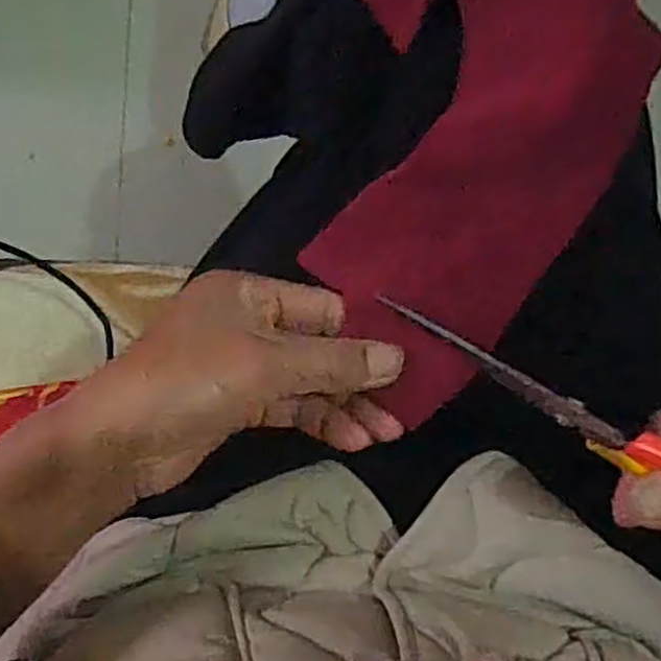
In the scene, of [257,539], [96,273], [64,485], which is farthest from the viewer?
[96,273]

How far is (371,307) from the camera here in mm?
332

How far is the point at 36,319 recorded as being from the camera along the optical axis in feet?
1.747

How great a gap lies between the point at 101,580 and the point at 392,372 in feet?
0.540

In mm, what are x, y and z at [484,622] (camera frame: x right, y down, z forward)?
(55, 108, 294)

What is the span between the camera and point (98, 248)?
0.966 meters

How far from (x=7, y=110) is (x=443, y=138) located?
2.678 ft

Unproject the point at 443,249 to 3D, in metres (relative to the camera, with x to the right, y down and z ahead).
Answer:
(0.044, -0.033, 0.337)

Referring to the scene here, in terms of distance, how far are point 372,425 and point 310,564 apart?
66 millimetres

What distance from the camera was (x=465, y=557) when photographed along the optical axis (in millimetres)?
326

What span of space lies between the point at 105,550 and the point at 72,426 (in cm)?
11.0

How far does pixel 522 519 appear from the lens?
1.108ft

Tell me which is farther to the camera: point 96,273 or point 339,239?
point 96,273

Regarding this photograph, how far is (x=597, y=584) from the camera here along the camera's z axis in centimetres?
34.1

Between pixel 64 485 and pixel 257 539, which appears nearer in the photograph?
pixel 64 485

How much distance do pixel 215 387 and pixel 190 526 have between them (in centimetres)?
8.8

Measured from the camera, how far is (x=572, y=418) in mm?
323

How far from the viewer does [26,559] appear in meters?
0.273

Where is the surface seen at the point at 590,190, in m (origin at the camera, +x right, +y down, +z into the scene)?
(0.104, -0.057, 0.350)

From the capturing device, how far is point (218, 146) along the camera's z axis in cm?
62.8

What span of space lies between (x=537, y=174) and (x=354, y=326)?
0.314 ft

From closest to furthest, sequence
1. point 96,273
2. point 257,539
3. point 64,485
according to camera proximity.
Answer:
point 64,485, point 257,539, point 96,273
